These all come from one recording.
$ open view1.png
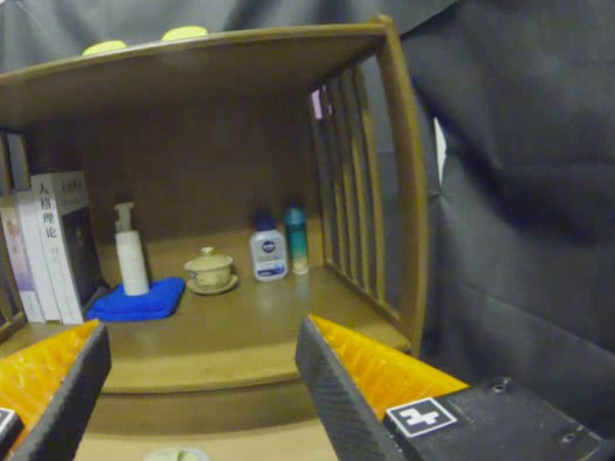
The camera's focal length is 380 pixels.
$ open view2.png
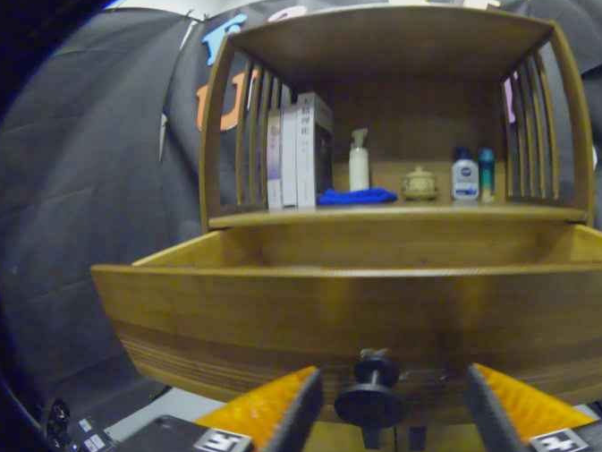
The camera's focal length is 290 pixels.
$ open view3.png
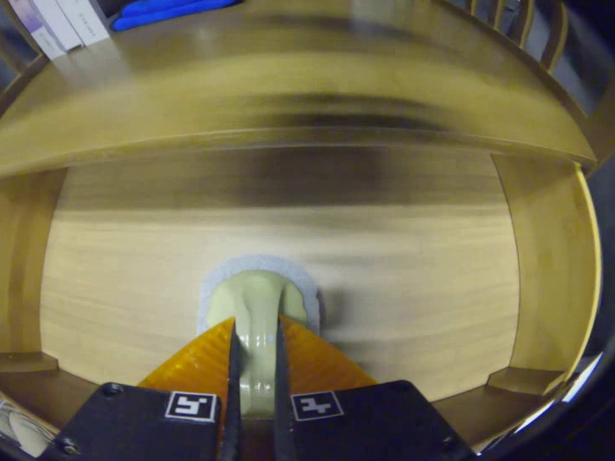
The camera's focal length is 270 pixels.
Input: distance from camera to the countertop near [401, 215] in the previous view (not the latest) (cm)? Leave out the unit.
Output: 32.0
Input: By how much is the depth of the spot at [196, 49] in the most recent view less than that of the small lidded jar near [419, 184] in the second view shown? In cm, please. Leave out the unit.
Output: 43.1
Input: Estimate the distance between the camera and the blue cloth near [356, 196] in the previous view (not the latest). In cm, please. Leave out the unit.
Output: 54.5
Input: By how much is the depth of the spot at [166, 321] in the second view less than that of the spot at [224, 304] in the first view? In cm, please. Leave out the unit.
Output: 36.9
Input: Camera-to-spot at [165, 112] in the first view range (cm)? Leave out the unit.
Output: 58.2
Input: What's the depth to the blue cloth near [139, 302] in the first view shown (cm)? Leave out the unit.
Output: 53.9
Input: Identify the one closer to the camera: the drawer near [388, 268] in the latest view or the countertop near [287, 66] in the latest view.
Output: countertop
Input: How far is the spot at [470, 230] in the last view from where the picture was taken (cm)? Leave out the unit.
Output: 21.0
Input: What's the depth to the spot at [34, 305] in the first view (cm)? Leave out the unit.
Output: 46.0
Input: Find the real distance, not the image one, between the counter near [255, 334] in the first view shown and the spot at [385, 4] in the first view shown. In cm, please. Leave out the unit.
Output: 102.5
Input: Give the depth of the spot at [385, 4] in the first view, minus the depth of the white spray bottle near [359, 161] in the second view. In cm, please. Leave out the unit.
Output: 25.5
